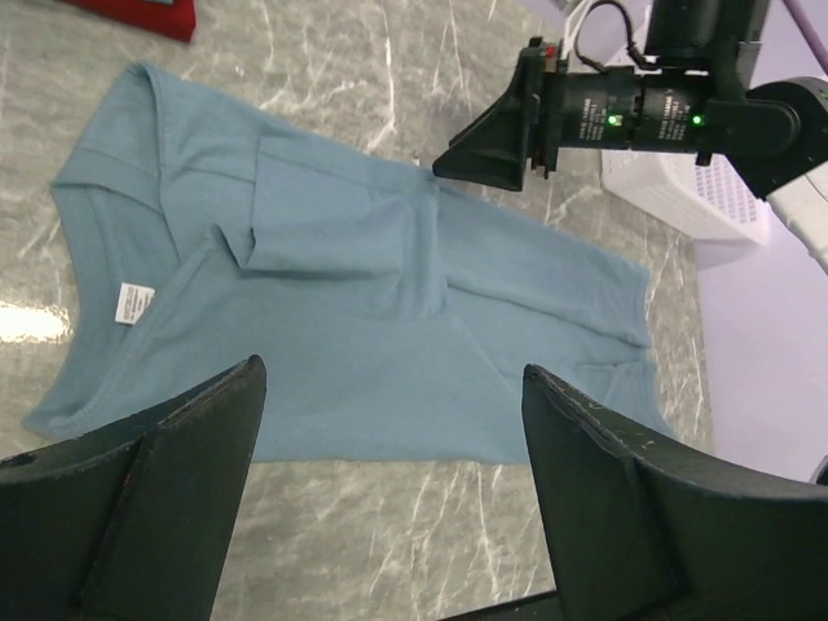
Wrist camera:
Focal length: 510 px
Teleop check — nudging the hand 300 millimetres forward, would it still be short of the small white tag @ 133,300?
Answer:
no
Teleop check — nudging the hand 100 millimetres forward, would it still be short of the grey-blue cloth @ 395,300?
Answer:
yes
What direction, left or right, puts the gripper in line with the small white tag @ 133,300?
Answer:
Should be left.
